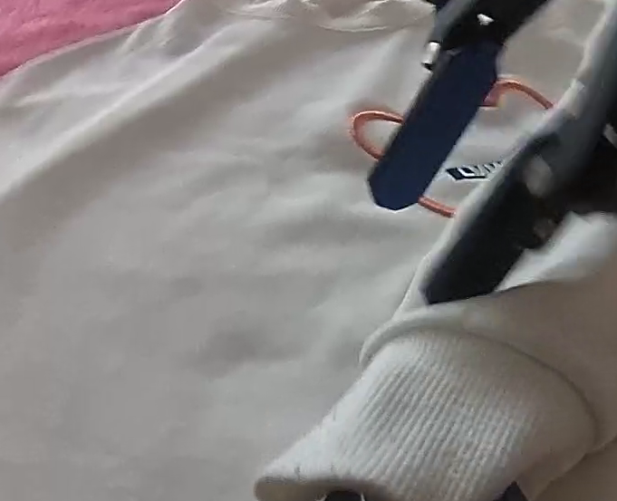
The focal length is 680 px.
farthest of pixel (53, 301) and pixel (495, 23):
pixel (53, 301)
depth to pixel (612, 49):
127 mm
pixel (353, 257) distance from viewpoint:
236 mm
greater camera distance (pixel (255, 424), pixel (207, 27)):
pixel (207, 27)
